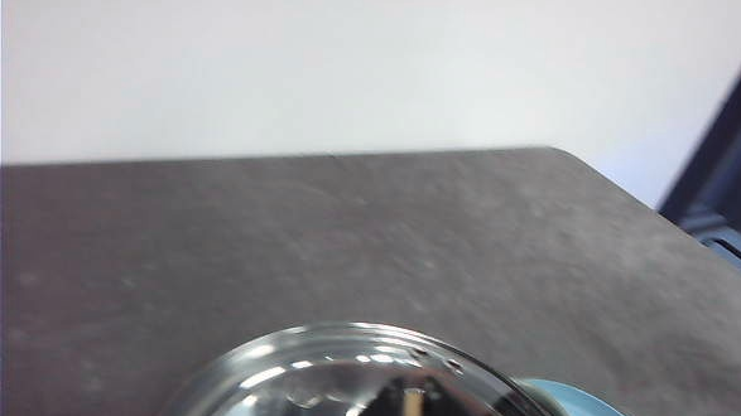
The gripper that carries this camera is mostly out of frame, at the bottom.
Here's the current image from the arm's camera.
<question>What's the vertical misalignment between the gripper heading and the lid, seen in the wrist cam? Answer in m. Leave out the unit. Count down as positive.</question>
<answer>+0.122</answer>
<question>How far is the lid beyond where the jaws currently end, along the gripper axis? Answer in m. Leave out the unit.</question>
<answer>0.186</answer>
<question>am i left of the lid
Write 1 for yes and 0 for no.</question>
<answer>0</answer>
